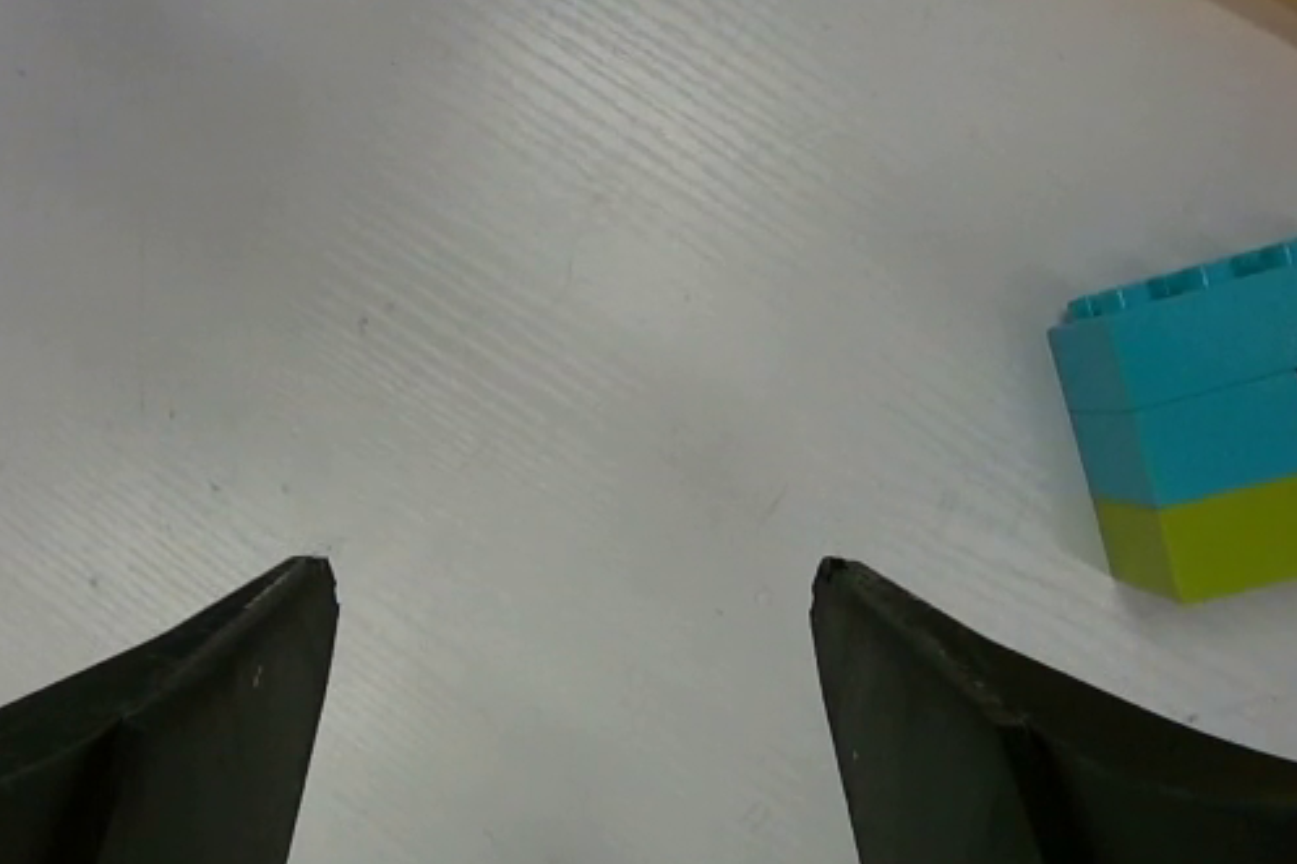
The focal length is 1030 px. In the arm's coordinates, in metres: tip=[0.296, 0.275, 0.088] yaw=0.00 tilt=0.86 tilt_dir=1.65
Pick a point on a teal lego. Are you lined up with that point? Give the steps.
Teal lego: pixel (1264, 311)
Where the gripper would land if it went straight down: (610, 527)
Gap right in the picture ≈ 0.125 m
Gap up in the picture ≈ 0.043 m
Picture right, in the arm's axes = (cos(yaw), sin(yaw)) = (cos(0.00), sin(0.00)) = (1.000, 0.000)
Picture up, in the arm's axes = (-sin(yaw), cos(yaw)) = (0.000, 1.000)
Move = gap right × picture right + gap up × picture up = 0.125 × (1.000, 0.000) + 0.043 × (0.000, 1.000) = (0.125, 0.043) m
Target = tip + move = (0.296, 0.275) + (0.125, 0.043) = (0.421, 0.318) m
Distance to move = √(0.125² + 0.043²) = 0.132 m
Lined up (within 0.02 m)? 0.132 ≥ 0.02, so no
